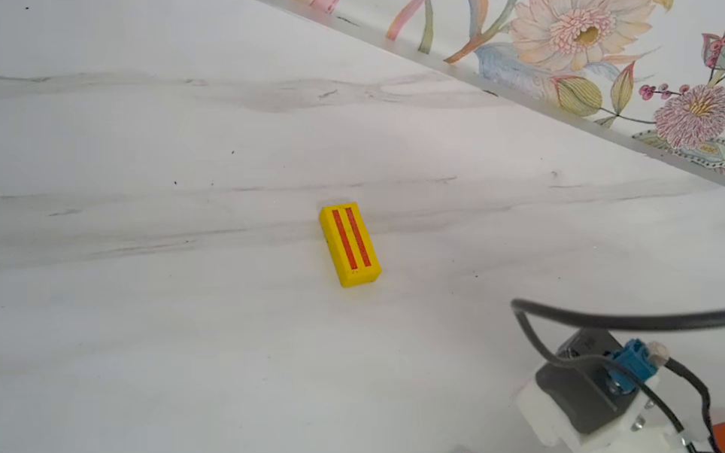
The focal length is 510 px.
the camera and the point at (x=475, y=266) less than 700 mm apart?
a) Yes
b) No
a)

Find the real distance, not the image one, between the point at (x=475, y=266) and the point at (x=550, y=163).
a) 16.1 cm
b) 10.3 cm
a)

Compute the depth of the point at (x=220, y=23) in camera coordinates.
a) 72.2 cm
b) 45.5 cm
b)

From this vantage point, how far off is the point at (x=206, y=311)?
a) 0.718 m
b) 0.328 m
b)

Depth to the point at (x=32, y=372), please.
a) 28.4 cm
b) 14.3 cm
a)

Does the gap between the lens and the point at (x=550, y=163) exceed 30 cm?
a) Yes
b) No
a)

